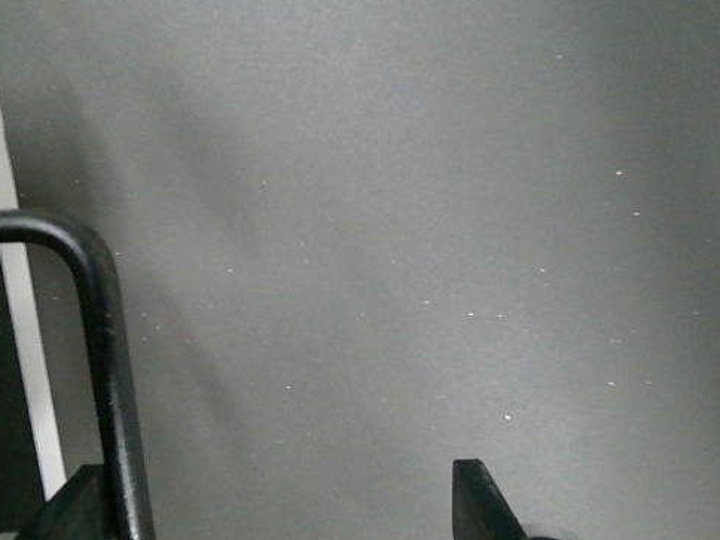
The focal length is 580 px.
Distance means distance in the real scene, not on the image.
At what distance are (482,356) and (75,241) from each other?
0.724 ft

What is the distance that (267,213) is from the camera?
10.83 inches

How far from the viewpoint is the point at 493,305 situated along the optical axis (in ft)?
0.97

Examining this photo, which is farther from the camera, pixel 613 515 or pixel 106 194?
pixel 613 515

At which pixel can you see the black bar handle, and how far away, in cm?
[112,394], 13.3 cm

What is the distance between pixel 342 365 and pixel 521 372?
9.3cm

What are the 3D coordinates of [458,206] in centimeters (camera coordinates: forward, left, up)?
(28.5, -4.8, 3.1)

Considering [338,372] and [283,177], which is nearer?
[283,177]

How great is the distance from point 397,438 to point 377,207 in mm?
122

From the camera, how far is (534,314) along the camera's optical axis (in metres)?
0.30

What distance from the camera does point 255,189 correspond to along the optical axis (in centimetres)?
27.2

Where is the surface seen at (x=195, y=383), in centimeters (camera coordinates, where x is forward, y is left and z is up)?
(28.6, 8.3, -5.7)

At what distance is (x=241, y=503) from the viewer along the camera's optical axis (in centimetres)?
30.1

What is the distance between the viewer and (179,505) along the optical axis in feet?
0.98

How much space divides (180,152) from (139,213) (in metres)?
0.04

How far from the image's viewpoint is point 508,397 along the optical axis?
30.6 cm

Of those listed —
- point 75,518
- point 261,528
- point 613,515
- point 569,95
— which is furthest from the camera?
point 613,515

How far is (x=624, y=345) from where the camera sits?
1.010 ft
